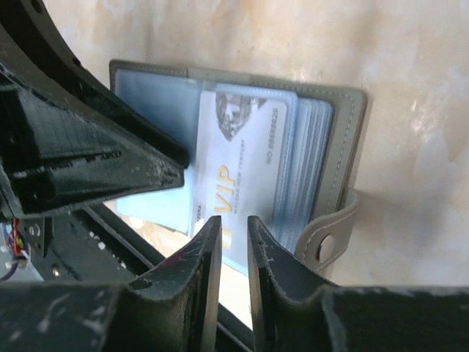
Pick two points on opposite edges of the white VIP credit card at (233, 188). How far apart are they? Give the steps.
Actual span: about 8.9 cm
Edges: (225, 262), (244, 96)
Span in pixels = sqrt((244 - 225)^2 + (262 - 96)^2) = 167 px
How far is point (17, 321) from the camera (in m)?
0.031
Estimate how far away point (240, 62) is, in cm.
16.7
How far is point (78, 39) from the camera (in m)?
0.264
